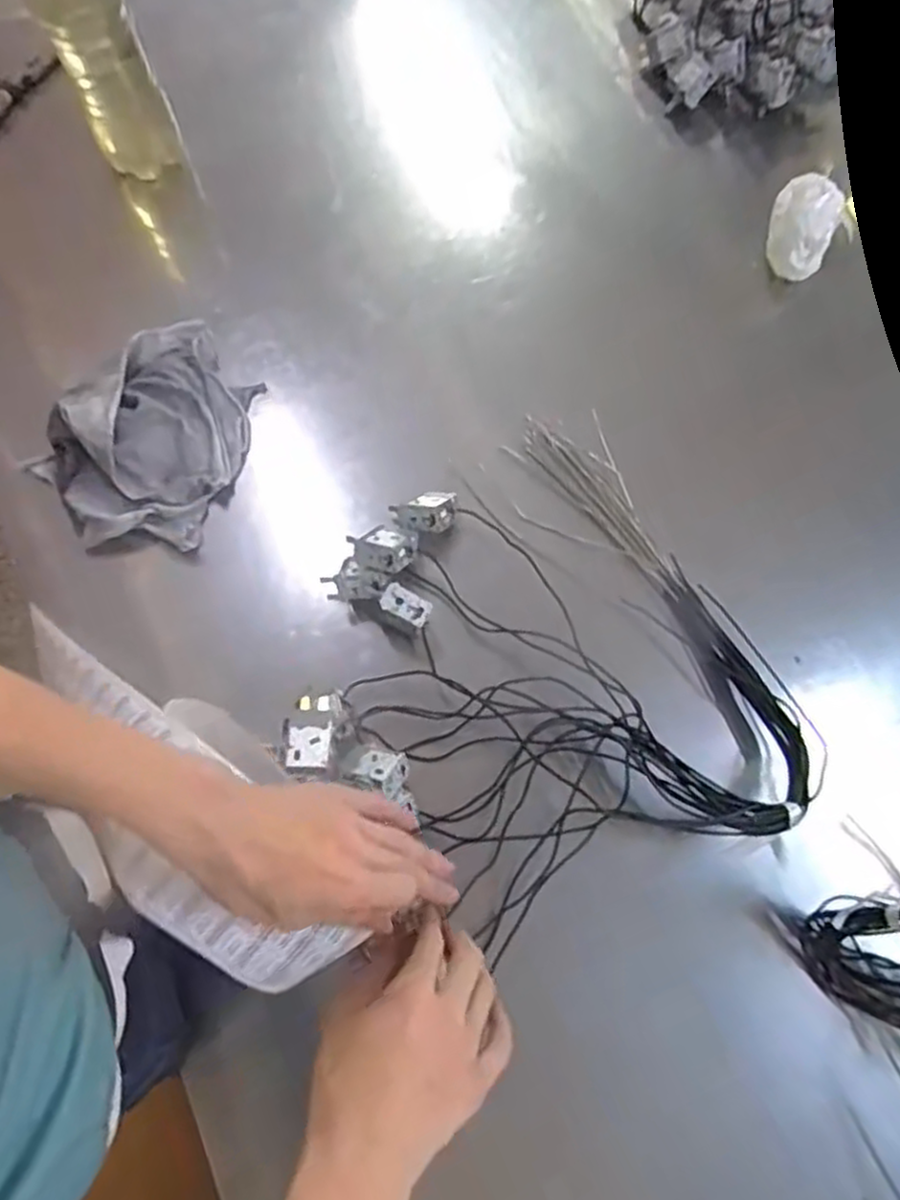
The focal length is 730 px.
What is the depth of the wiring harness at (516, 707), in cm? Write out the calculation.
Endpoints: (529, 426), (771, 837)
True span ≈ 38.3 cm
Span in the image = sqrt((771 - 529)^2 + (837 - 426)^2) = 477 px
Depth = focal length * true span / span in the image = 730 * 38.3 / 477 = 58.6 cm
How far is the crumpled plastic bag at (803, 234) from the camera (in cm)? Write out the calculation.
Endpoints: (809, 172), (808, 278)
True span ≈ 10.6 cm
Span in the image = sqrt((809 - 808)^2 + (278 - 172)^2) = 106 px
Depth = focal length * true span / span in the image = 730 * 10.6 / 106 = 73.0 cm
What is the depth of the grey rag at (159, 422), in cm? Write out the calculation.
Endpoints: (87, 550), (253, 385)
True span ≈ 20.9 cm
Span in the image = sqrt((253 - 87)^2 + (550 - 385)^2) = 234 px
Depth = focal length * true span / span in the image = 730 * 20.9 / 234 = 65.2 cm
